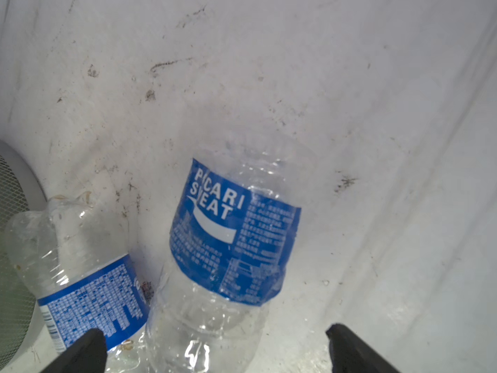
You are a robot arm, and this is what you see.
Tell the distance of the fingers tips to the blue-capped bottle at 65,242.
Approximately 10.1 centimetres.

tcp to the blue label at 233,228 along the approach axis, how far
Approximately 2.3 centimetres.

pointing at the blue label at 233,228: required horizontal and vertical move
0.9 centimetres right; 3.4 centimetres up.

